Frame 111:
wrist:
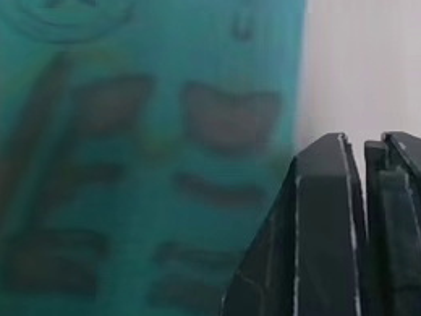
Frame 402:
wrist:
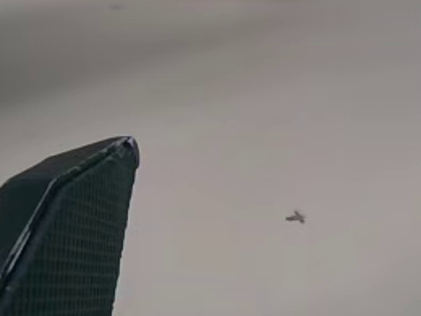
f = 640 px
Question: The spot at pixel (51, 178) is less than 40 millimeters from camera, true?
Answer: nope

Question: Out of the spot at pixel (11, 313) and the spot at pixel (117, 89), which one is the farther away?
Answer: the spot at pixel (117, 89)

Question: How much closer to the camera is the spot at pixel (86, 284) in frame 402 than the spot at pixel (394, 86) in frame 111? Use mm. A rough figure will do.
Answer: 75 millimeters

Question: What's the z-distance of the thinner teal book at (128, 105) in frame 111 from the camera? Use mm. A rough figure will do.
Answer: 114 millimeters

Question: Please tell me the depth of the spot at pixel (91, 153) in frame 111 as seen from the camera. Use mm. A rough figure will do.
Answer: 109 millimeters

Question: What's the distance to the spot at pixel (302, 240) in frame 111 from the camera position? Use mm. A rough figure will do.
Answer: 68 millimeters

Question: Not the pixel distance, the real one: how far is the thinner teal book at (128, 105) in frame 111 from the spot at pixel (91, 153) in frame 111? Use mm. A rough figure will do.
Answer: 11 millimeters

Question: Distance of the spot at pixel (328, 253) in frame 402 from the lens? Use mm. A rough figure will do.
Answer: 288 millimeters

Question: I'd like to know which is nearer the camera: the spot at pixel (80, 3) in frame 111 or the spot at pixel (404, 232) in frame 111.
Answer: the spot at pixel (404, 232) in frame 111

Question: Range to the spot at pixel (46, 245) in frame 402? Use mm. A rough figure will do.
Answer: 75 millimeters

